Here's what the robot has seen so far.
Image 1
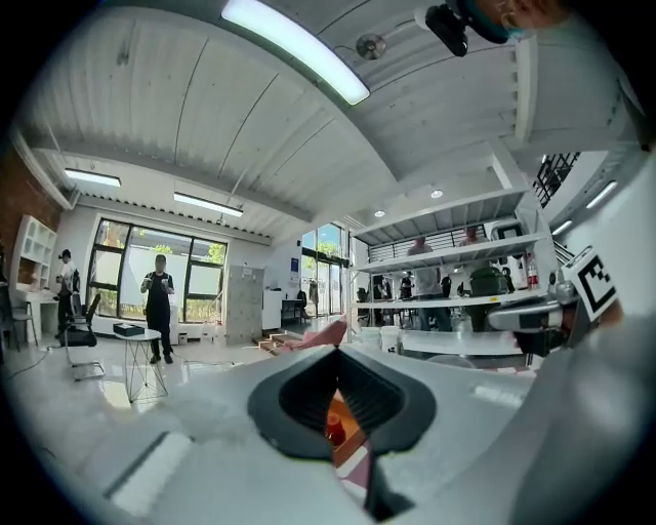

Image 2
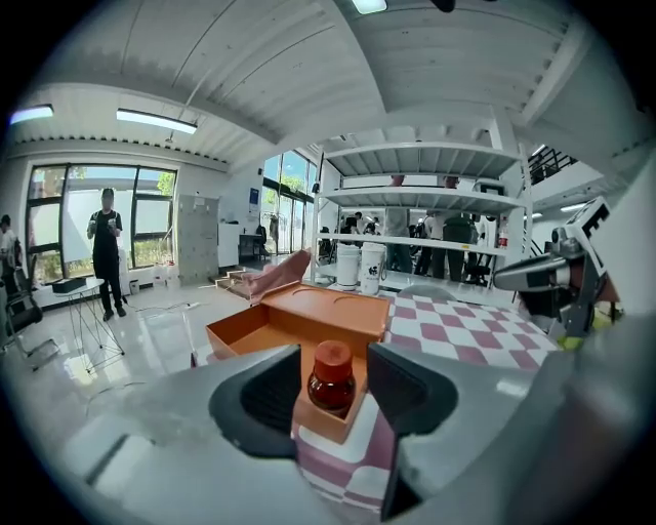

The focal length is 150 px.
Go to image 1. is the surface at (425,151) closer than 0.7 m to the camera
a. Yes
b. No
b
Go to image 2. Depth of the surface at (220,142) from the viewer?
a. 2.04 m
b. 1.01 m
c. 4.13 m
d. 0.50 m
a
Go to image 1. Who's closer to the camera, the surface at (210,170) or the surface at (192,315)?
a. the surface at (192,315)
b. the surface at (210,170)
b
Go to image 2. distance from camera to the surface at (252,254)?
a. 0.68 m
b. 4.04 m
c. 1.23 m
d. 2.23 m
b
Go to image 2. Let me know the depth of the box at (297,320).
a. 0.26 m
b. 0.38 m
a
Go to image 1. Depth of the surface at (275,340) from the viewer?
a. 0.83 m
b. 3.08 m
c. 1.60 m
b
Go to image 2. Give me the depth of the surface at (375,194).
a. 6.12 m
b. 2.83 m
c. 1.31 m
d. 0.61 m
c
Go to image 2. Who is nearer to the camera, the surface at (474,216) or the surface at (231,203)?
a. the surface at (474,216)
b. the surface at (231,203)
a
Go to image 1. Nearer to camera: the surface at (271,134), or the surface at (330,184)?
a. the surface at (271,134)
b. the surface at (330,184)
a
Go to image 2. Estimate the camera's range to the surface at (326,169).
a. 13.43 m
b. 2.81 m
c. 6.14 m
c
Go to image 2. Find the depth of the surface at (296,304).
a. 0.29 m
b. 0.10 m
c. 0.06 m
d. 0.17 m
a
